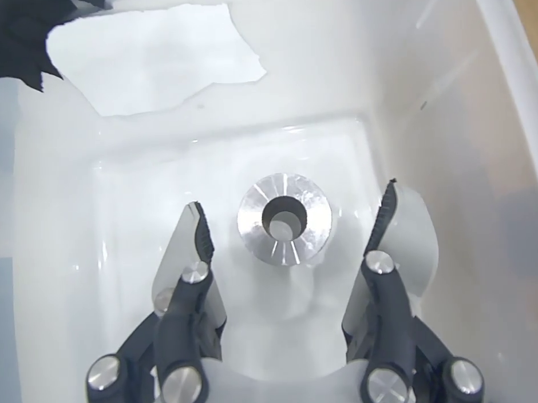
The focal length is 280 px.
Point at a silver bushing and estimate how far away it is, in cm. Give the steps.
Pixel: (284, 215)
Edge pixels: (251, 186), (317, 252)
Apparent size = √((317 − 251)² + (252 − 186)²) = 93 px
True size ≈ 3.8 cm
Distance = focal length × true size ÷ apparent size = 280 × 3.8 ÷ 93 = 11.4 cm
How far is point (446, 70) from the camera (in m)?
0.10
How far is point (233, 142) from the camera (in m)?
0.17
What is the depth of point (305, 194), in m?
0.11
